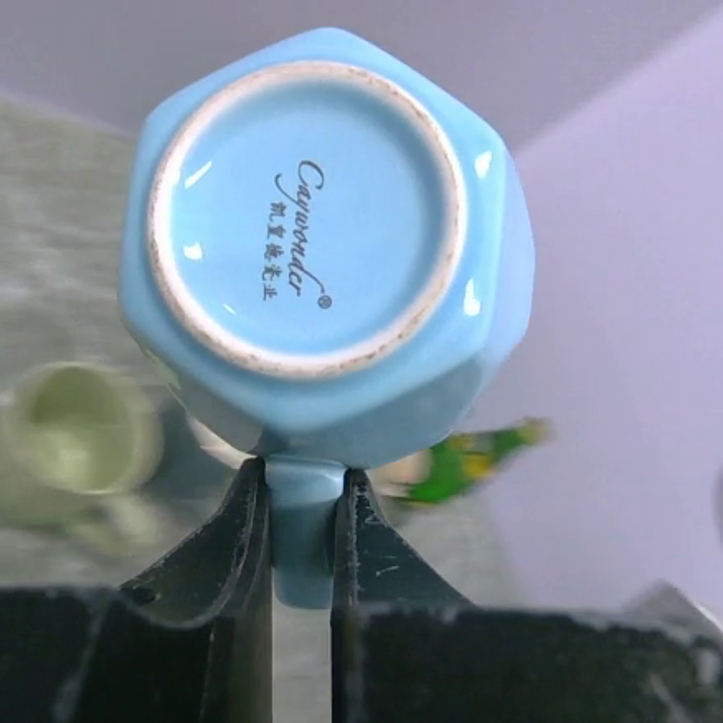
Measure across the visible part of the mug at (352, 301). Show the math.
Real size ≈ 7.2 cm
Opposite edges: (223, 70), (432, 443)
Size in pixels = √((432 − 223)² + (443 − 70)²) = 428 px
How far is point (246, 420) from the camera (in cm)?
10.3
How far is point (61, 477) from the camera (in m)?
0.459
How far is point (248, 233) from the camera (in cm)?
9.9
